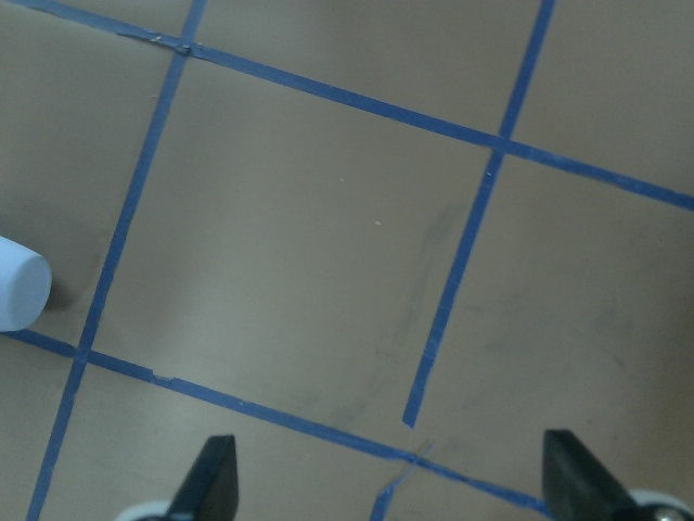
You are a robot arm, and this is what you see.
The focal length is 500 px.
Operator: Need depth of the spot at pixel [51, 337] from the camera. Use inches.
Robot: 14.5 inches.
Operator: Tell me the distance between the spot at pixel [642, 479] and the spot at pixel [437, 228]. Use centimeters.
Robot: 23.0 centimeters or so.
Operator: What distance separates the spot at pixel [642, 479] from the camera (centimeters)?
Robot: I'd say 35.6 centimeters.
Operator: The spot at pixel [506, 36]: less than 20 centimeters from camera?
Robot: No
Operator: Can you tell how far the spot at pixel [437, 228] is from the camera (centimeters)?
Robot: The camera is 36.0 centimeters from the spot at pixel [437, 228].
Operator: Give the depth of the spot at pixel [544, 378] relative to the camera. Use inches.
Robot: Estimated at 14.1 inches.
